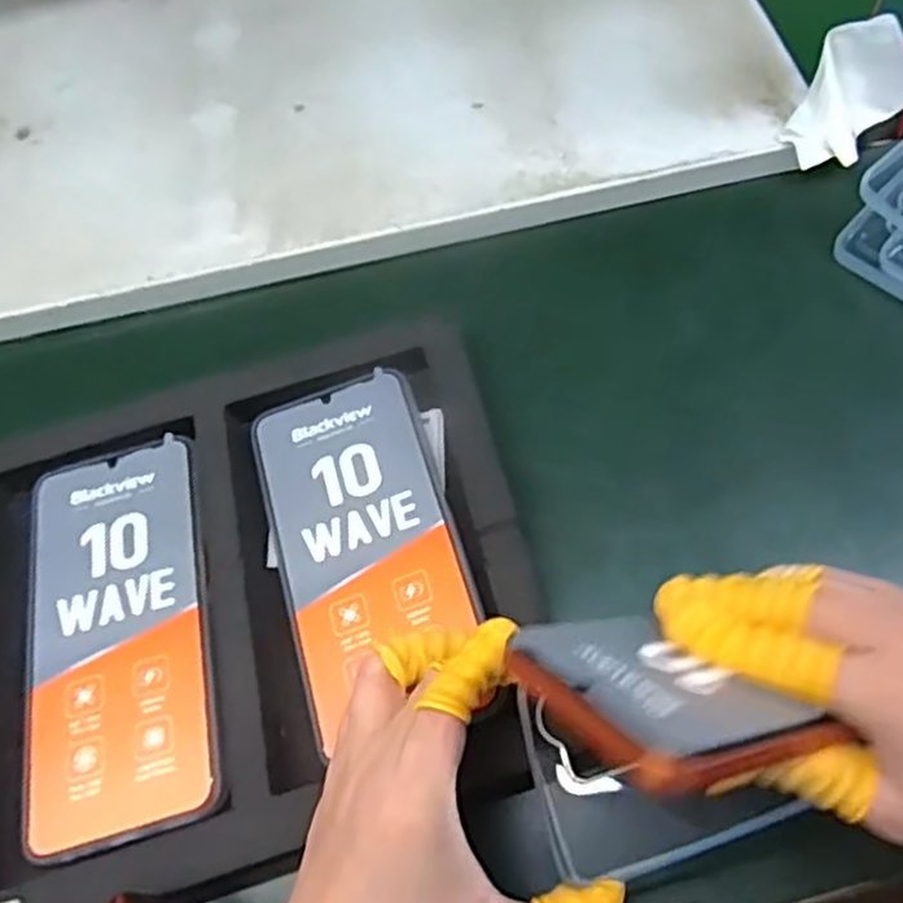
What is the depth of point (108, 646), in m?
0.355
